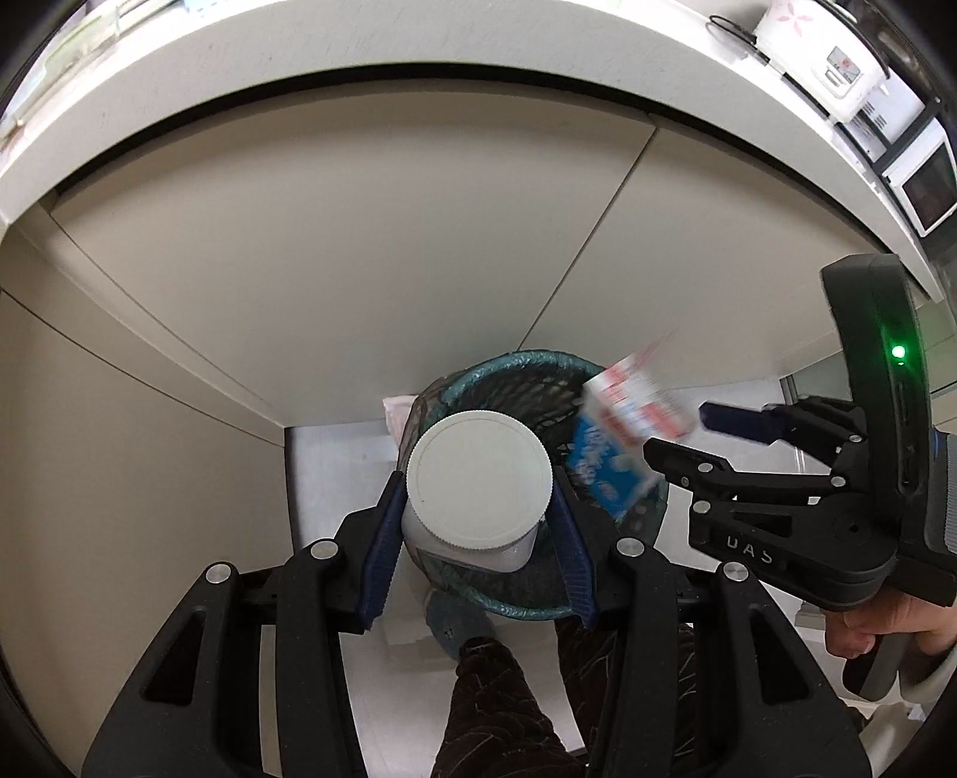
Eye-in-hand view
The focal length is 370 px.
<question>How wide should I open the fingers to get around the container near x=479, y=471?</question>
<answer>36 mm.</answer>
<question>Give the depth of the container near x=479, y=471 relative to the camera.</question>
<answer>91 mm.</answer>
